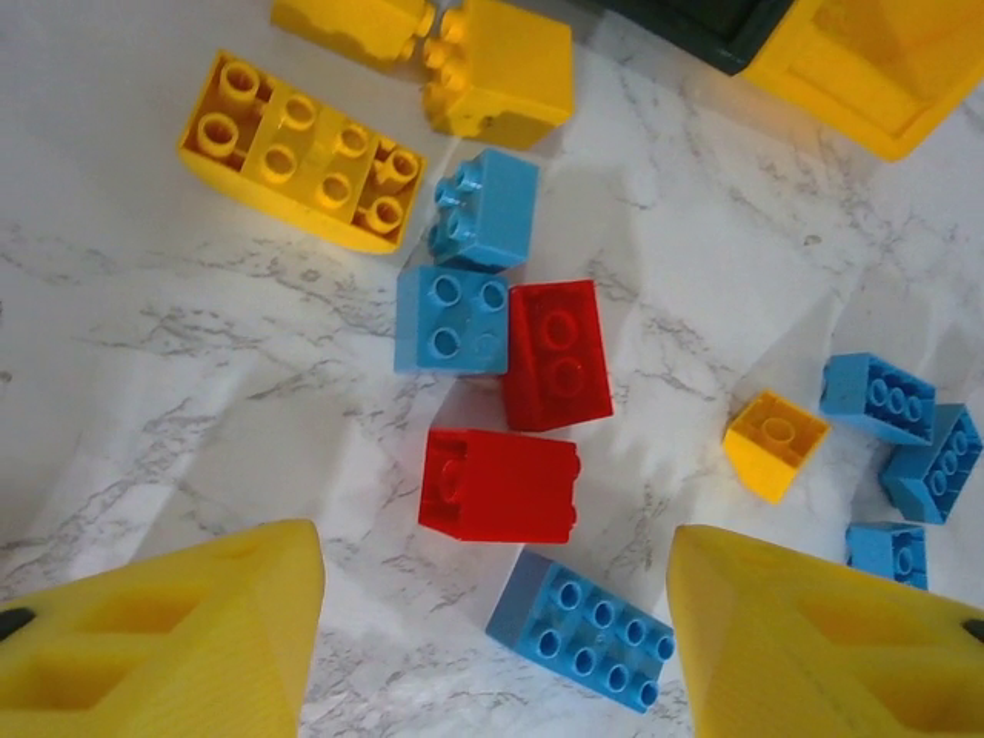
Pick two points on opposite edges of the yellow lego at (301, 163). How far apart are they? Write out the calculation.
Physical span ≈ 3.4 cm
Edge pixels: (276, 215), (329, 108)
Apparent span = √((329 − 276)² + (215 − 108)²) = 119 px
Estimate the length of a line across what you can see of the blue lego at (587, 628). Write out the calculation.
Physical span ≈ 3.0 cm
Edge pixels: (565, 675), (605, 591)
Apparent span = √((605 − 565)² + (675 − 591)²) = 93 px
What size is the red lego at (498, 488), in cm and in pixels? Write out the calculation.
Physical span ≈ 4.8 cm
Edge pixels: (424, 480), (572, 496)
Apparent span = √((572 − 424)² + (496 − 480)²) = 149 px
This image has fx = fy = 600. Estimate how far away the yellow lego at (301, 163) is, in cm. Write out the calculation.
Distance from the camera = focal length × physical span / apparent span = 600 × 3.4 / 119 = 17.1 cm
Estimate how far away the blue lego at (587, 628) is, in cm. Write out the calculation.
Distance from the camera = focal length × physical span / apparent span = 600 × 3.0 / 93 = 19.4 cm
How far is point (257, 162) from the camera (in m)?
0.16
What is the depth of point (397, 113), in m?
0.20
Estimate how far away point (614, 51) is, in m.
0.25
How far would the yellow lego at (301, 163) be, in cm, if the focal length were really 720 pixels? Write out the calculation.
Distance from the camera = focal length × physical span / apparent span = 720 × 3.4 / 119 = 20.6 cm
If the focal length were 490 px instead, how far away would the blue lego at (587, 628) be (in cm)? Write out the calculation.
Distance from the camera = focal length × physical span / apparent span = 490 × 3.0 / 93 = 15.8 cm
